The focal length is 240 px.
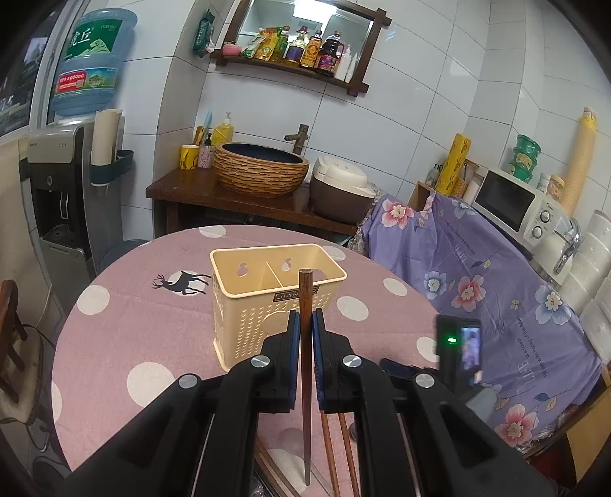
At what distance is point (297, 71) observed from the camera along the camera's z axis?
81.4 centimetres

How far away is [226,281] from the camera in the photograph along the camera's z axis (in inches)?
10.11

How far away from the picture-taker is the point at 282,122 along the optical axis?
1.005 m

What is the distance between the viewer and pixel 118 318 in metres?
0.268

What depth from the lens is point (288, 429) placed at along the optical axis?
22.9cm

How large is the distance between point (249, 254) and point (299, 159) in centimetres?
79.3

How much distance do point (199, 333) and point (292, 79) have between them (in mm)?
1122

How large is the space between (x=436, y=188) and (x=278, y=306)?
3.968ft

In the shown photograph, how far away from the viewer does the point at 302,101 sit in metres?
0.956

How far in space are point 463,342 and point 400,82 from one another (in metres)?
1.292

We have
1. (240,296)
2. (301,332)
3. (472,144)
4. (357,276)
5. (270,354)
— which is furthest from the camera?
(472,144)

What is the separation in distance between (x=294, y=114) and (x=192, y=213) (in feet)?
2.195

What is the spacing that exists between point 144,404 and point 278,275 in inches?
9.75

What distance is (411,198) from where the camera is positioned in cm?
129.7

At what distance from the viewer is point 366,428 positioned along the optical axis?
0.048 metres

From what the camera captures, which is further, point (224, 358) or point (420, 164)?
point (420, 164)

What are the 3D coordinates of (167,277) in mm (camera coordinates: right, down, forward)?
(-256, 38, 378)

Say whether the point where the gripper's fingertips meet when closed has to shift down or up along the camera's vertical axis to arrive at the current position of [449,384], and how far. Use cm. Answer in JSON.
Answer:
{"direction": "down", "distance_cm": 8.0}

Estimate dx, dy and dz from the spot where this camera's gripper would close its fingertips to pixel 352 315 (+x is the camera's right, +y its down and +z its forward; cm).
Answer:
(9.0, 7.9, 31.1)

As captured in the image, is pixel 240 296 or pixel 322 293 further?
pixel 322 293

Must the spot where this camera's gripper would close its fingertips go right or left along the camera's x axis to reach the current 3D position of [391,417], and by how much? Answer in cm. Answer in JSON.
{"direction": "right", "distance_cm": 2.4}

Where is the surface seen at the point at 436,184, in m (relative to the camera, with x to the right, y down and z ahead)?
(0.711, -0.394, 1.096)

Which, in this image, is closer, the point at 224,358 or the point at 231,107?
the point at 224,358

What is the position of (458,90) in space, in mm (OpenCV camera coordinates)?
(918, -998, 910)

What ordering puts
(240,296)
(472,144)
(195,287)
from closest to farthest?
(240,296) → (195,287) → (472,144)

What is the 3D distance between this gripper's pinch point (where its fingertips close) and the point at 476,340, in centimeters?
19.4

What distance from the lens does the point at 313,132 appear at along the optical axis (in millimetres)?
1054
